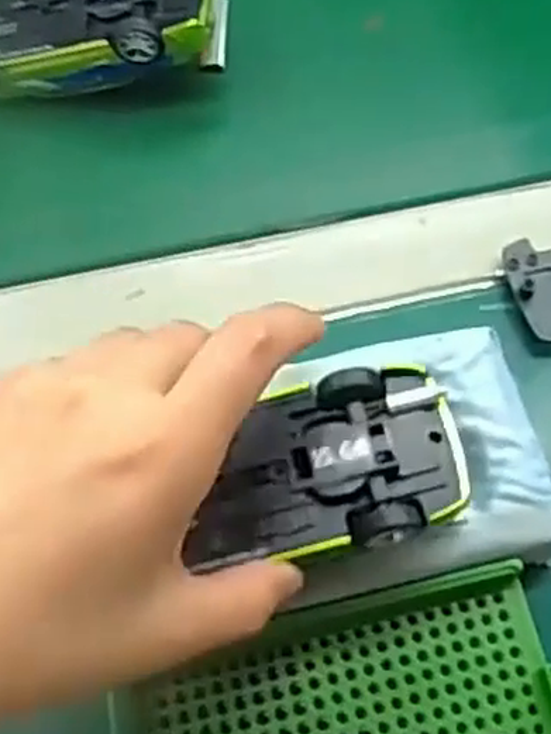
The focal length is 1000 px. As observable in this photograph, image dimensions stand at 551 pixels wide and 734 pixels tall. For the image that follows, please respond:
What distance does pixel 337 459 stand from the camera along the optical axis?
0.299 m

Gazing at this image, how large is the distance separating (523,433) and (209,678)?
0.434ft

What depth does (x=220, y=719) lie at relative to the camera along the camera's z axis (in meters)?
0.318

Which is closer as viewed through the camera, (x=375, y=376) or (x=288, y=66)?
(x=375, y=376)

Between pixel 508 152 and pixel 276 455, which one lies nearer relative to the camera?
pixel 276 455

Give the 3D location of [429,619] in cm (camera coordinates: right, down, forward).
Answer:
(5.1, 8.3, 33.0)

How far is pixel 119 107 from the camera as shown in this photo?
1.444 feet

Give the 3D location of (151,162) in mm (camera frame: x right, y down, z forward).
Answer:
(-55, -91, 442)

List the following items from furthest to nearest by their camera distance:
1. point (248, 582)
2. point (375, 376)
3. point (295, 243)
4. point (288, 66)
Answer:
point (288, 66), point (295, 243), point (375, 376), point (248, 582)

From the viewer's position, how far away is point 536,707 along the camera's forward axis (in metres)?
0.318

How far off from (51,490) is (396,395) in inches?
4.68

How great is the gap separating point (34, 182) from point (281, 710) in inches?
9.80

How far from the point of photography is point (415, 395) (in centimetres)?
30.9

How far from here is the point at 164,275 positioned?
1.298 feet

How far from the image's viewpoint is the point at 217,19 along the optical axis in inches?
16.76

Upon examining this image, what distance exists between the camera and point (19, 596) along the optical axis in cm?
22.7

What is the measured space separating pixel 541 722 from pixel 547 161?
9.01 inches

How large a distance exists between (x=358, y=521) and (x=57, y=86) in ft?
0.788

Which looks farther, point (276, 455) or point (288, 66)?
point (288, 66)

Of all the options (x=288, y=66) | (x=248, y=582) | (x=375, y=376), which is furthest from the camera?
(x=288, y=66)

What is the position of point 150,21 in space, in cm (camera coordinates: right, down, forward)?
(-5.1, -14.1, 40.4)

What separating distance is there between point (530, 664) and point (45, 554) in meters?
0.172

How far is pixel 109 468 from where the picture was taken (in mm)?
236
